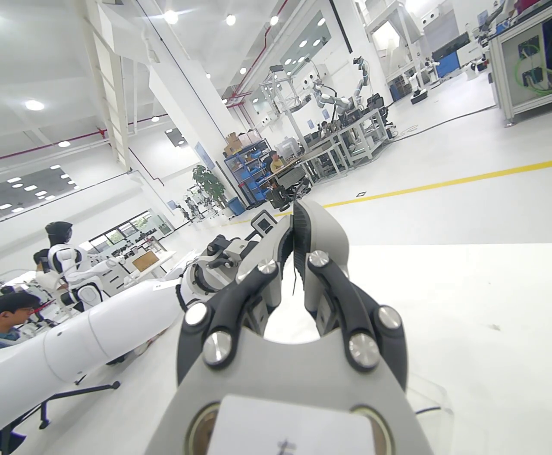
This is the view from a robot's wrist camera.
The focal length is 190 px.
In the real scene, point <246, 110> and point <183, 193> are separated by 11.9 ft, point to point.
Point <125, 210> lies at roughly 19.7 ft from the camera.
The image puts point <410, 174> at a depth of 7.6 ft.
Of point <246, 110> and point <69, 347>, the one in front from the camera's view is point <69, 347>.
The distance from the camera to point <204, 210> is 20.8 ft.
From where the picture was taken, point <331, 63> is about 18.4 ft away.
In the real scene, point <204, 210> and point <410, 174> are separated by 19.5 ft, point to point.
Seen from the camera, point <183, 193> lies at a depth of 21.7 ft.
